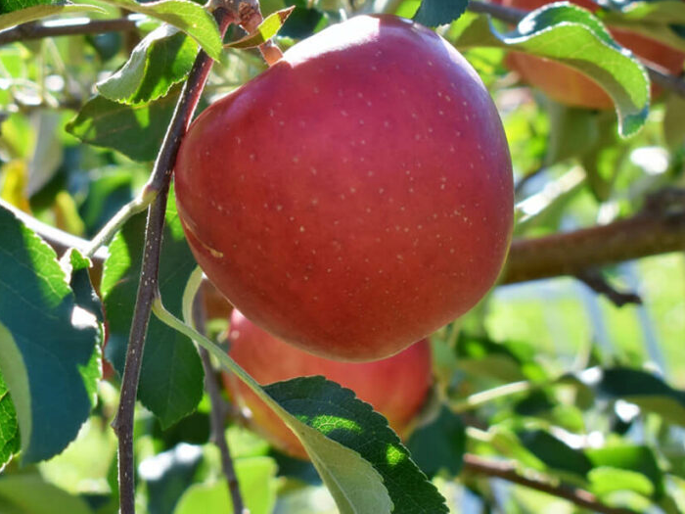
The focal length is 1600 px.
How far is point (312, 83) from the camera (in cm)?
37.2
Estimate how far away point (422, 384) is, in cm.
61.1
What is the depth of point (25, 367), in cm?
32.3
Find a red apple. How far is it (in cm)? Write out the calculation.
Position in the image: (350, 190)
Edge pixels: (233, 302), (477, 76)
Span in pixels = sqrt((477 - 233)**2 + (302 - 76)**2) = 333 px
Real span ~ 7.7 cm
Depth = focal length * real span / span in pixels = 1600 * 7.7 / 333 = 37.0 cm
